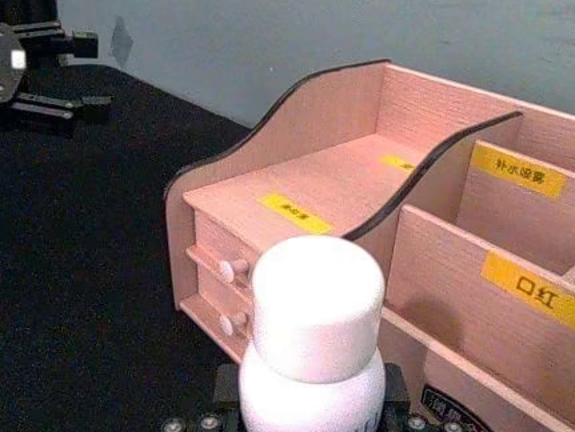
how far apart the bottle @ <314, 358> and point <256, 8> 51.7 centimeters
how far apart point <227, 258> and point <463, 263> 12.8 centimeters
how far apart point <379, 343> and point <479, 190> 12.2 centimeters
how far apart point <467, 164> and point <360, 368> 19.1 centimeters
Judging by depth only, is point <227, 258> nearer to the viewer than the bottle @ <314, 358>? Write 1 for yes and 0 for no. 0
